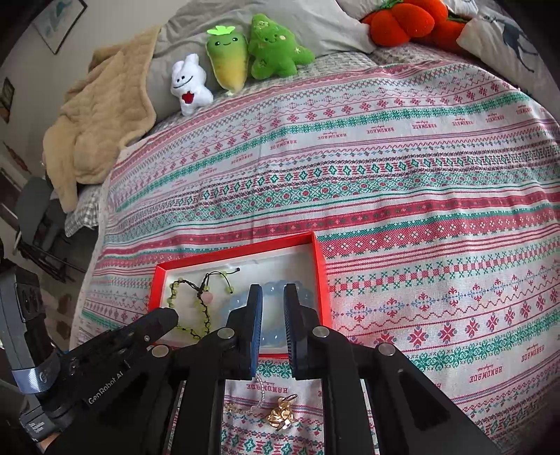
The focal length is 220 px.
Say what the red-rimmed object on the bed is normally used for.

Holding or storing small items.

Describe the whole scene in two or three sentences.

A robot gripper with dark fingers reaches over a bed covered with a striped, patterned bedspread. Beneath it is a red-rimmed box with a white interior holding bracelets or similar jewelry, with a shiny gold-coloured item lying just outside it. Plush toys and pillows sit at the far end of the bed.

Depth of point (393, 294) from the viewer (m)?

0.167

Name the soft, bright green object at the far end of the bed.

A plush toy.

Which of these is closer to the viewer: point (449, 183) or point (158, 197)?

point (449, 183)

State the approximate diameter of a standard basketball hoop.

About 46 cm (18 inches).

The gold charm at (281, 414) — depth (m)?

0.146

